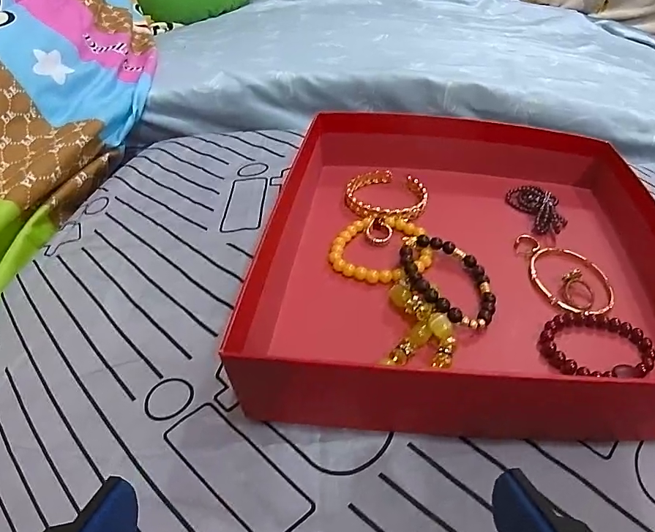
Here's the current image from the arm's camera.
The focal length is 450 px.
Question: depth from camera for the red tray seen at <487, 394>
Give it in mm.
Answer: It's roughly 156 mm from the lens.

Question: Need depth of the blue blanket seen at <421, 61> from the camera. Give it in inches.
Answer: About 20.2 in.

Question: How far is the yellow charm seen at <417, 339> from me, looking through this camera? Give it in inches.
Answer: It's roughly 8.6 in from the lens.

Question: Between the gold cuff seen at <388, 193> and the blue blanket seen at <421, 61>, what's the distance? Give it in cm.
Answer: 28.2 cm or so.

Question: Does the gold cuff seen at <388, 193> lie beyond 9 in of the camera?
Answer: Yes

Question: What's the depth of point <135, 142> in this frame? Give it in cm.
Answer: Estimated at 51.3 cm.

